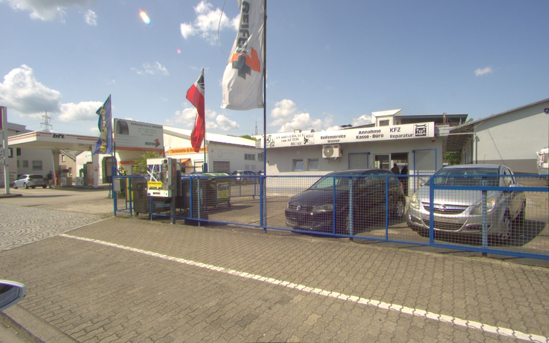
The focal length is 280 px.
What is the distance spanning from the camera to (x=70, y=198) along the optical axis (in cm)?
1685

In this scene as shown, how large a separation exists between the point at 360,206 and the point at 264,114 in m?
2.80

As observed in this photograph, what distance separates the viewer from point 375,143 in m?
14.0

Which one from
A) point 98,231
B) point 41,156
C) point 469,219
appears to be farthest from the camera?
point 41,156

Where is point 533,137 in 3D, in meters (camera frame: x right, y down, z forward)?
(23.47, -3.41, 25.48)

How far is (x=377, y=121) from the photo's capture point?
7457 cm

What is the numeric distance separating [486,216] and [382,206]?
69.4 inches

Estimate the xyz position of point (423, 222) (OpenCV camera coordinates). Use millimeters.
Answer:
(2899, 858, 5456)

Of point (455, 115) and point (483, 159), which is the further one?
point (455, 115)

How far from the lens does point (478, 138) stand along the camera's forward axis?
27.6 meters

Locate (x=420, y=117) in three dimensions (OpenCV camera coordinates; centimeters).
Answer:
(3611, -1417, 6972)

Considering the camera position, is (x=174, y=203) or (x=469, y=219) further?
(x=174, y=203)

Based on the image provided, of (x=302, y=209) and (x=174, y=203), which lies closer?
(x=302, y=209)

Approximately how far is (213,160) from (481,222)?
27803 mm

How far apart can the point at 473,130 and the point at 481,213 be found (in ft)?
97.3

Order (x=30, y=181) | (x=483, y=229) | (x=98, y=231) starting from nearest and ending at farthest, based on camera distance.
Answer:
(x=483, y=229), (x=98, y=231), (x=30, y=181)

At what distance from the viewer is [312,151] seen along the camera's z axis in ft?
51.8

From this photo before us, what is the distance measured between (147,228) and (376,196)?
5502 mm

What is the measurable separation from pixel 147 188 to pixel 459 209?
7.80 meters

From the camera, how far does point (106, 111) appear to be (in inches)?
684

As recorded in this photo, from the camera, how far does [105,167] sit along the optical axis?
137 ft

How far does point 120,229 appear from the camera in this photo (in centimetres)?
702

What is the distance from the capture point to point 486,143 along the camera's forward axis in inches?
1074
